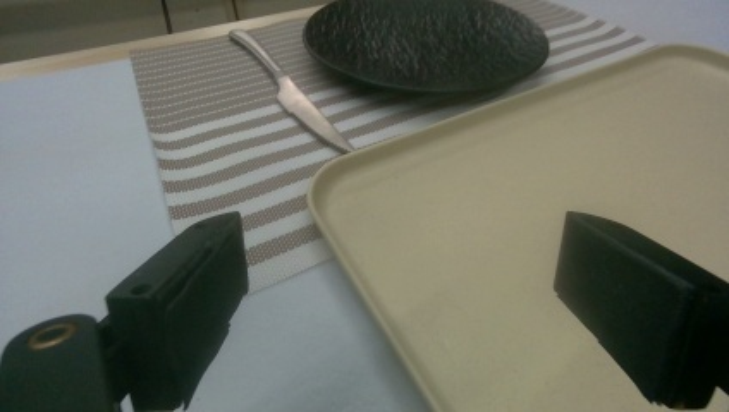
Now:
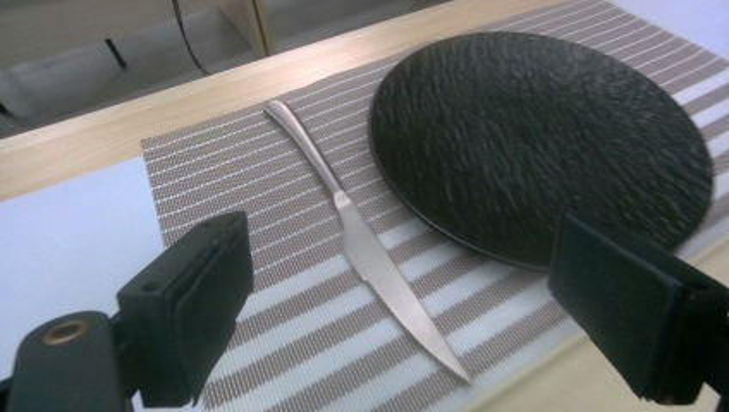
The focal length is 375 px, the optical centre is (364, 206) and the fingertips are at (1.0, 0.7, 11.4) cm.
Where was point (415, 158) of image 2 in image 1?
[337, 51]
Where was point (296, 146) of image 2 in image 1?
[251, 54]
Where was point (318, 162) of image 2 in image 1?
[267, 60]
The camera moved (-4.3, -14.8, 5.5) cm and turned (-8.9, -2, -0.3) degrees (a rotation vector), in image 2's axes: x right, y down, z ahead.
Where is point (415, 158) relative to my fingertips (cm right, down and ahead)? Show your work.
Match in image 1: (337, 51)
Lens distortion: small
With the camera's turn undone = (337, 51) rotated by (8.9, 2, 0.3) degrees = (350, -22)
Parallax in y = -22 − 158 = -180 px
Pixels from centre = -22 − 206 = -228 px
Depth = (focal length × move down − pixels from centre × move ahead) ÷ parallax = (375 × (-14.8) − (-228) × 5.5) ÷ (-180) = (-5550 − (-1254)) ÷ (-180) = -4296 ÷ (-180) = 23.9 cm
Right of the camera = (x − centre x) × depth ÷ focal length = (415 − 364) × 23.9 ÷ 375 = 3.3 cm
Down from the camera = (y − centre y) × depth ÷ focal length = (158 − 206) × 23.9 ÷ 375 = -3.1 cm
From the fingertips = (right, down, depth) − fingertips = (3.3, -3.1, 23.9) − (1.0, 0.7, 11.4) = (2.3, -3.8, 12.5) cm
Would the fingertips close on that exact spot? no
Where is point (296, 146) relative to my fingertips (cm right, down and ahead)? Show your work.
Match in image 1: (251, 54)
Lens distortion: small
With the camera's turn undone = (251, 54) rotated by (8.9, 2, 0.3) degrees = (258, -18)
Parallax in y = -18 − 146 = -164 px
Pixels from centre = -18 − 206 = -224 px
Depth = (focal length × move down − pixels from centre × move ahead) ÷ parallax = (375 × (-14.8) − (-224) × 5.5) ÷ (-164) = (-5550 − (-1232)) ÷ (-164) = -4318 ÷ (-164) = 26.3 cm
Right of the camera = (x − centre x) × depth ÷ focal length = (296 − 364) × 26.3 ÷ 375 = -4.8 cm
Down from the camera = (y − centre y) × depth ÷ focal length = (146 − 206) × 26.3 ÷ 375 = -4.2 cm
From the fingertips = (right, down, depth) − fingertips = (-4.8, -4.2, 26.3) − (1.0, 0.7, 11.4) = (-5.8, -4.9, 14.9) cm
Would the fingertips close on that exact spot? no
